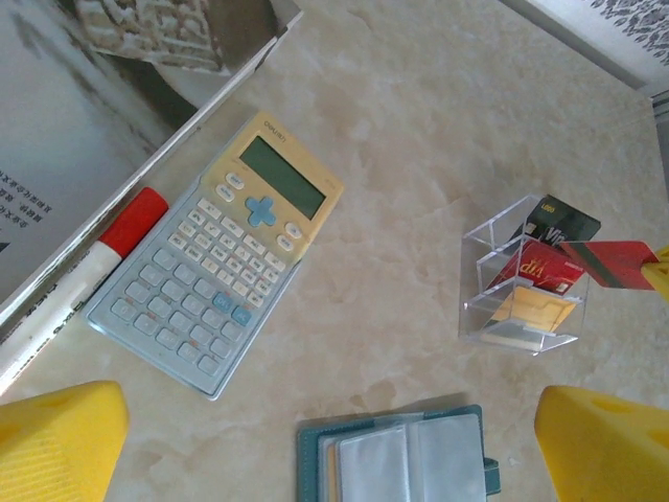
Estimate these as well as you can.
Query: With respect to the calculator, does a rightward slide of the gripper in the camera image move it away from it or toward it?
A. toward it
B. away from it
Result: B
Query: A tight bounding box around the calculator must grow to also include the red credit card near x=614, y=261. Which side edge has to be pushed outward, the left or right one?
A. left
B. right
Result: B
